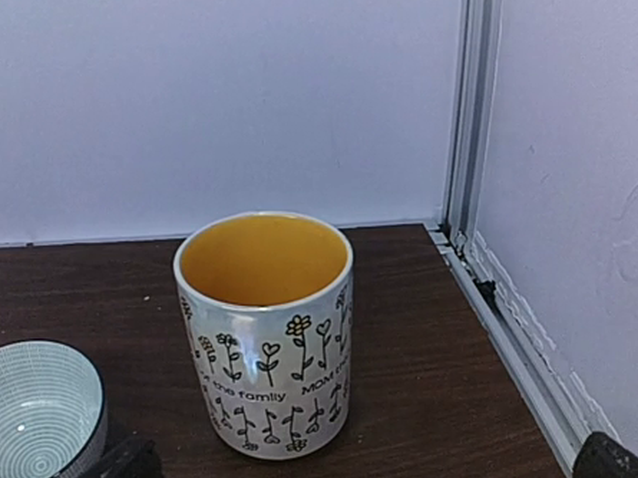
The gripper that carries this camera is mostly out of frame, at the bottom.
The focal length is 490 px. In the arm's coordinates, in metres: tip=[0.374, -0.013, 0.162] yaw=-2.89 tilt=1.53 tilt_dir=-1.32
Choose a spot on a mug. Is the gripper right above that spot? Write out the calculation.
Mug: at (263, 279)
Where the gripper would land: below the picture
Offset right in the picture ≈ -0.055 m
Offset up in the picture ≈ 0.170 m
Picture right, in the arm's axes = (cos(yaw), sin(yaw)) = (cos(-2.89), sin(-2.89)) = (-0.969, -0.249)
Picture up, in the arm's axes = (-sin(yaw), cos(yaw)) = (0.249, -0.969)
Move = offset right * picture right + offset up * picture up = -0.055 * (-0.969, -0.249) + 0.170 * (0.249, -0.969) = (0.096, -0.151) m
Target = tip + move = (0.374, -0.013) + (0.096, -0.151) = (0.470, -0.164) m
Length of the move = sqrt(0.096^2 + (-0.151)^2) = 0.179 m
Lined up (within 0.02 m)? 0.179 >= 0.02, so no
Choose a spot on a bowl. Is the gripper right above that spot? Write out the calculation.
Bowl: at (17, 421)
Where the gripper would land: below the picture
Offset right in the picture ≈ -0.207 m
Offset up in the picture ≈ 0.089 m
Picture right, in the arm's axes = (cos(yaw), sin(yaw)) = (cos(-2.89), sin(-2.89)) = (-0.969, -0.249)
Picture up, in the arm's axes = (-sin(yaw), cos(yaw)) = (0.249, -0.969)
Move = offset right * picture right + offset up * picture up = -0.207 * (-0.969, -0.249) + 0.089 * (0.249, -0.969) = (0.223, -0.035) m
Target = tip + move = (0.374, -0.013) + (0.223, -0.035) = (0.597, -0.048) m
Length of the move = sqrt(0.223^2 + (-0.035)^2) = 0.226 m
Lined up (within 0.02 m)? 0.226 >= 0.02, so no
